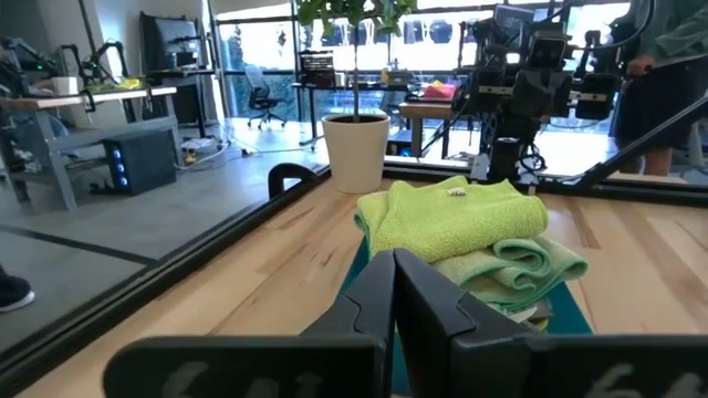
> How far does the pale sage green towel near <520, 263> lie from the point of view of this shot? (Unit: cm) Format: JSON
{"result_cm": 30.0}
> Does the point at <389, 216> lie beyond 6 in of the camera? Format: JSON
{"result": true}
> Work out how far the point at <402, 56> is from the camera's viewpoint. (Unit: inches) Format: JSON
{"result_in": 154.1}
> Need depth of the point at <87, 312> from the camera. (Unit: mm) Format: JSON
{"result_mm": 356}
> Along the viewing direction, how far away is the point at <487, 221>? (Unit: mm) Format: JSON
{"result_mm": 323}
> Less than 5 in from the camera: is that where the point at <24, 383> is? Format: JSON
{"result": false}
